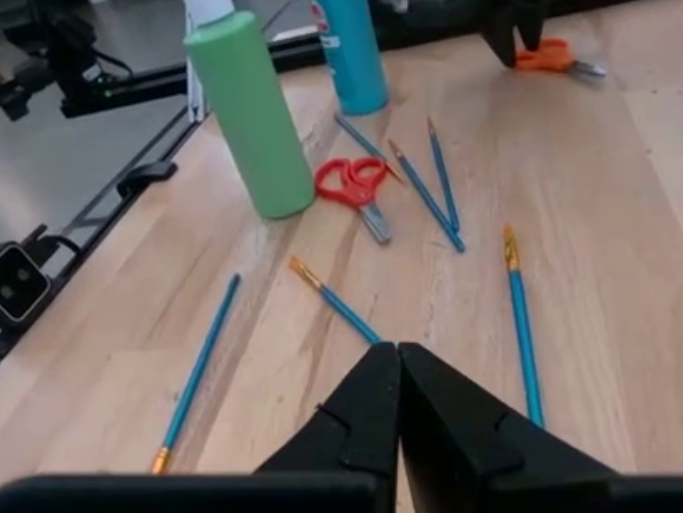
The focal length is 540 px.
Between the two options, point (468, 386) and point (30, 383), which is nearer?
point (468, 386)

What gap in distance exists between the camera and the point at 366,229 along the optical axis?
36.6 centimetres

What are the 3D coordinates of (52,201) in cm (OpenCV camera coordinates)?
(-153.2, -29.1, 284.5)

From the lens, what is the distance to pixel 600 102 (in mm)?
416

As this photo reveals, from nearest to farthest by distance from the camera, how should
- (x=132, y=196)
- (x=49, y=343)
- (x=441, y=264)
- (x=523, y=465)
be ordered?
(x=523, y=465) < (x=441, y=264) < (x=49, y=343) < (x=132, y=196)

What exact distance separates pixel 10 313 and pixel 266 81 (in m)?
0.239

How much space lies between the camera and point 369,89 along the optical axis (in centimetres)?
50.4

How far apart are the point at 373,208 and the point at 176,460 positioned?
208 millimetres

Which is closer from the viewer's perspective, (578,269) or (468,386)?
(468,386)

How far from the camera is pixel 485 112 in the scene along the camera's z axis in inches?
17.94

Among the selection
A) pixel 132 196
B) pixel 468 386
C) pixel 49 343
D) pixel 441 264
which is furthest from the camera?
pixel 132 196

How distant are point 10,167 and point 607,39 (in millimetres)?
3806

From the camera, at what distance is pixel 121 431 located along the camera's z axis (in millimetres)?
281

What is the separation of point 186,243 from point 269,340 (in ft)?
0.490

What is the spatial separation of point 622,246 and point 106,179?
3.003 meters

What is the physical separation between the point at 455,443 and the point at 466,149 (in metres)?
0.374

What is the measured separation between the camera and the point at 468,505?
62 millimetres

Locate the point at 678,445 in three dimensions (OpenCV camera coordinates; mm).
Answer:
(127, 71, 200)

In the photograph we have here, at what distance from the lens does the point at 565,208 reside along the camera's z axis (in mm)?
328

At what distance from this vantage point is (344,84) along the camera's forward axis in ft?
1.654

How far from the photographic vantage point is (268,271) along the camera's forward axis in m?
0.359

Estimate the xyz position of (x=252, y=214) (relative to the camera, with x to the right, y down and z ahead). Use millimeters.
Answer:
(-70, -33, 426)
